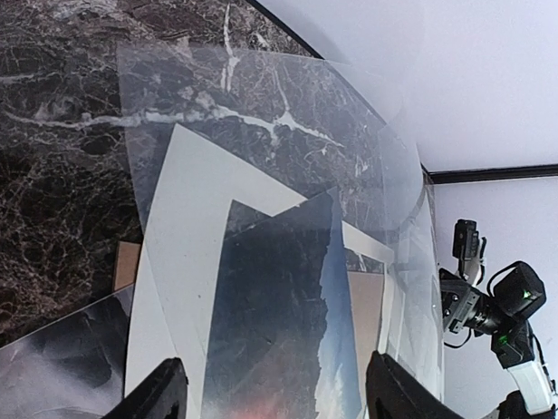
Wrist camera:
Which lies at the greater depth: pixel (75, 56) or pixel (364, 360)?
pixel (364, 360)

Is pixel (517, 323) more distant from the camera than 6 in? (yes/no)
yes

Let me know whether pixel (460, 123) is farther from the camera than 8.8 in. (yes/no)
yes

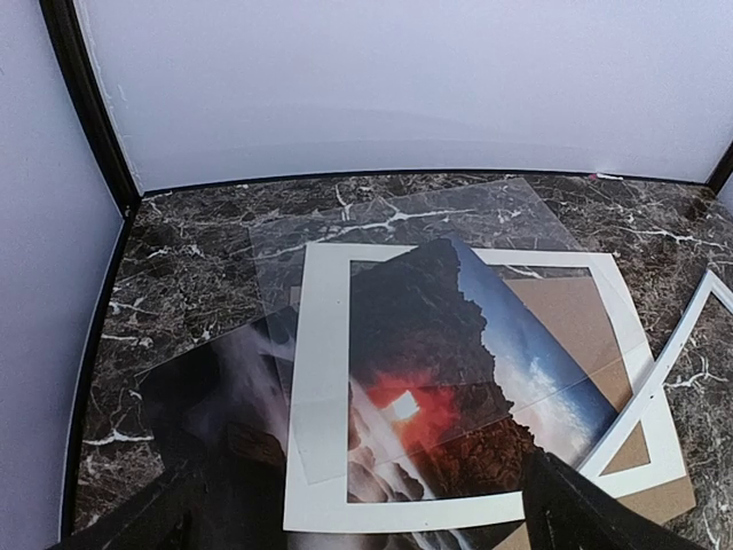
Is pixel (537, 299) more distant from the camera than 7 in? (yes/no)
yes

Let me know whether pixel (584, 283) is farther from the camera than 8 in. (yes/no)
yes

